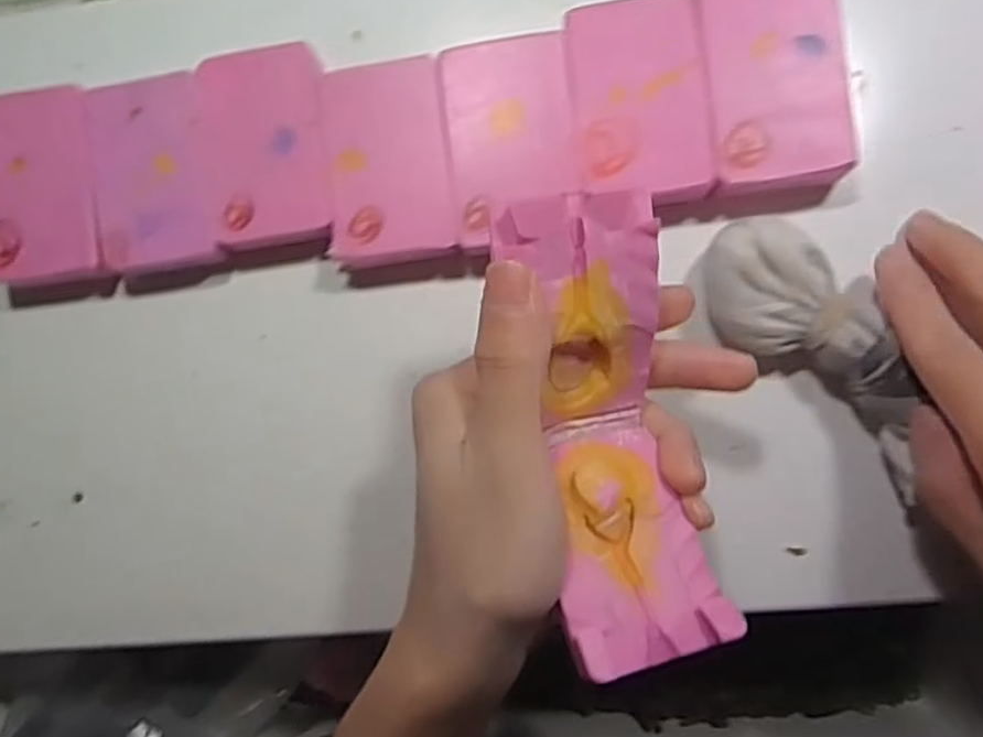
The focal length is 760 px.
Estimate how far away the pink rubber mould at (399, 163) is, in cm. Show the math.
Edge pixels: (369, 65), (398, 263)
Real span ≈ 7.2 cm
Span in the image = √((398 - 369)² + (263 - 65)²) = 200 px
Distance = focal length × real span / span in the image = 760 × 7.2 / 200 = 27.4 cm
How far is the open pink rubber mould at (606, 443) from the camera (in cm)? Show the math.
Edge pixels: (556, 196), (661, 665)
Real span ≈ 13.4 cm
Span in the image = √((661 - 556)² + (665 - 196)²) = 481 px
Distance = focal length × real span / span in the image = 760 × 13.4 / 481 = 21.2 cm
